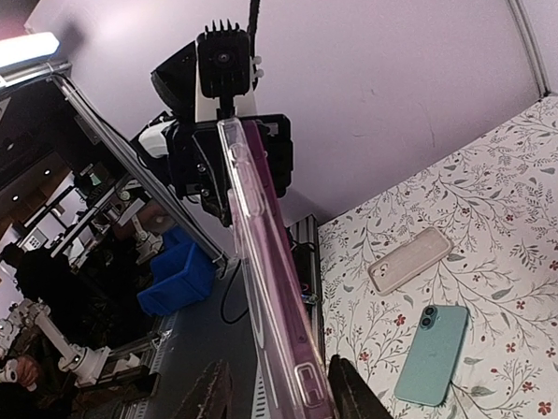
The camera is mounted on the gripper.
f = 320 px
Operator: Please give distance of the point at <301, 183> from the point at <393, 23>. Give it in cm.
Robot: 44.5
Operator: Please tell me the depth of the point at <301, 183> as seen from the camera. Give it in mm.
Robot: 799
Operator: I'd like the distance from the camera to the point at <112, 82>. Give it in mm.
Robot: 669
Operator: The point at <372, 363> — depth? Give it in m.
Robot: 0.414
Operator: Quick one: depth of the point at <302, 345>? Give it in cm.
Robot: 8.1
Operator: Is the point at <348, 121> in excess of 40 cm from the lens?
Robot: Yes.
